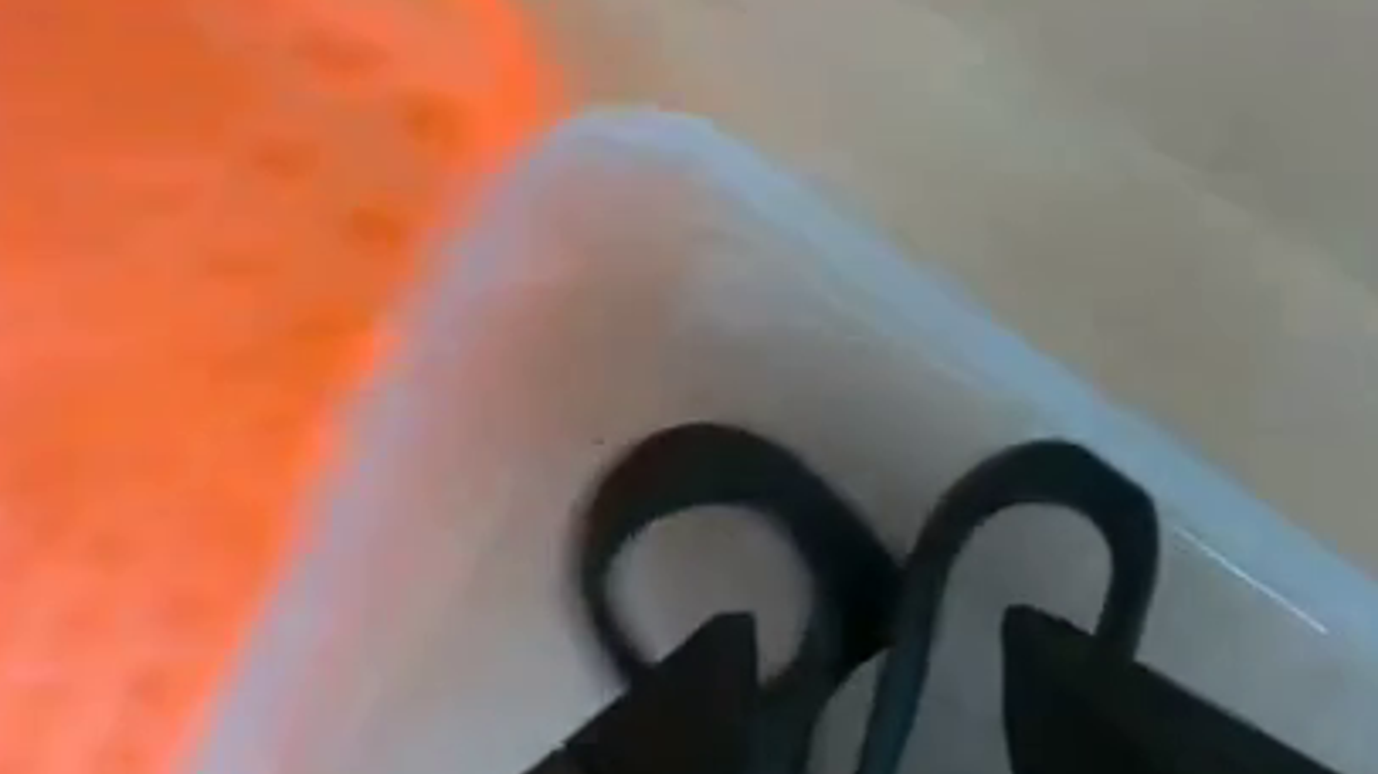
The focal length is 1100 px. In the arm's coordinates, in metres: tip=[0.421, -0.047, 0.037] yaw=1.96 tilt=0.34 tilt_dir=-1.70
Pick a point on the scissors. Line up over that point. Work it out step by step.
Scissors: at (870, 646)
Spot straight below the gripper: (919, 581)
Offset right in the picture ≈ -0.006 m
Offset up in the picture ≈ -0.008 m
Picture right, in the arm's axes = (cos(yaw), sin(yaw)) = (cos(1.96), sin(1.96)) = (-0.379, 0.925)
Picture up, in the arm's axes = (-sin(yaw), cos(yaw)) = (-0.925, -0.379)
Move = offset right · picture right + offset up · picture up = -0.006 · (-0.379, 0.925) + (-0.008) · (-0.925, -0.379) = (0.010, -0.003) m
Target = tip + move = (0.421, -0.047) + (0.010, -0.003) = (0.431, -0.050) m
Distance to move = √(0.010² + (-0.003)²) = 0.010 m
Lined up before the move (within 0.02 m)? 0.010 < 0.02, so yes
